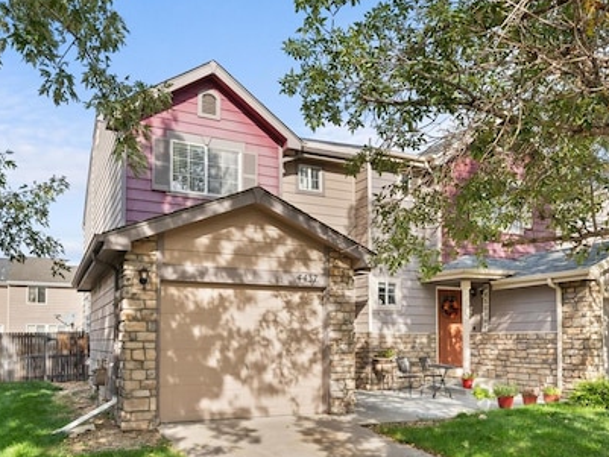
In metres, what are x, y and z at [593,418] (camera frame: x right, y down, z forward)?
(4.77, 3.14, 8.80)

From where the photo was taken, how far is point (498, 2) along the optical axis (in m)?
5.64

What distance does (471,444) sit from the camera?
7.02m

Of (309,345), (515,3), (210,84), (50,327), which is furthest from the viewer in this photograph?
(50,327)

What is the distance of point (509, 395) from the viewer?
10.4m

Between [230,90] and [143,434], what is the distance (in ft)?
25.5

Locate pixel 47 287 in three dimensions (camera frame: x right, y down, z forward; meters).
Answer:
(-14.96, 3.49, 31.57)

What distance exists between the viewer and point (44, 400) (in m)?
11.5

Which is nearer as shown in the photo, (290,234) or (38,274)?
(290,234)

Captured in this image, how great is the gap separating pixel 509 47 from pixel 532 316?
934 cm

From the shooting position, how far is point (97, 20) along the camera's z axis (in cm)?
597

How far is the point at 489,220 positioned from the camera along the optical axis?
293 inches

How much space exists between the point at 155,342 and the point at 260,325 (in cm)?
173

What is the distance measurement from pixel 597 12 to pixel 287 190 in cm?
919

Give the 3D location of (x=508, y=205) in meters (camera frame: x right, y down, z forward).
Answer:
(2.81, -0.31, 7.52)

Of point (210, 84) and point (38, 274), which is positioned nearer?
point (210, 84)

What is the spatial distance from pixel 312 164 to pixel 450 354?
661cm

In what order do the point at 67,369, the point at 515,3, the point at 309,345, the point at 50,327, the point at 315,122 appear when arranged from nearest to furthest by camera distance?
the point at 515,3
the point at 315,122
the point at 309,345
the point at 67,369
the point at 50,327

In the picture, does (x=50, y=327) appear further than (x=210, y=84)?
Yes

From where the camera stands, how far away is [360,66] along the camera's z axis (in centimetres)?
596

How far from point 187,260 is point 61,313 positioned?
2727 centimetres

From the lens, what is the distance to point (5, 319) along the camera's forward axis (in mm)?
30818

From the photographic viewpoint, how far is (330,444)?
714 cm
